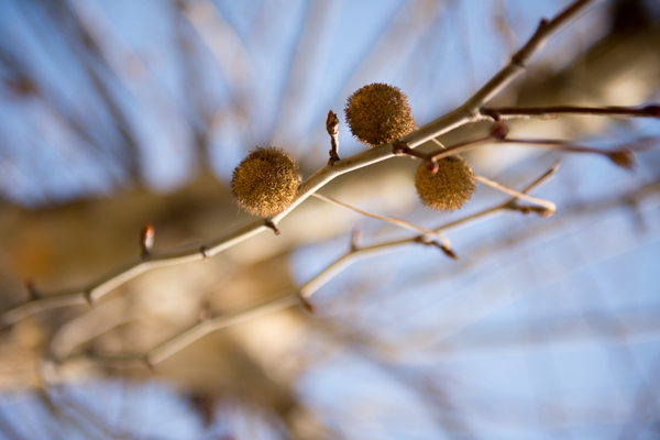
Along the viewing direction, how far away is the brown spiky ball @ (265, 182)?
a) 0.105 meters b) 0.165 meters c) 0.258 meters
b
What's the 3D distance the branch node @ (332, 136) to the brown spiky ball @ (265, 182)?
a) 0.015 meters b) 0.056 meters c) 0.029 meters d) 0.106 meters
c
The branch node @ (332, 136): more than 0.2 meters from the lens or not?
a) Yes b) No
b
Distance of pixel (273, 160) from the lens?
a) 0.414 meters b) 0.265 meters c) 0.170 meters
c
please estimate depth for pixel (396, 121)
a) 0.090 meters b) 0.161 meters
b
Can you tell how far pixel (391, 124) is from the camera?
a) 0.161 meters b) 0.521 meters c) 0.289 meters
a
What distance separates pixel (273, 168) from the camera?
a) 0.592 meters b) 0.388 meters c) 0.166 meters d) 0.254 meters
c
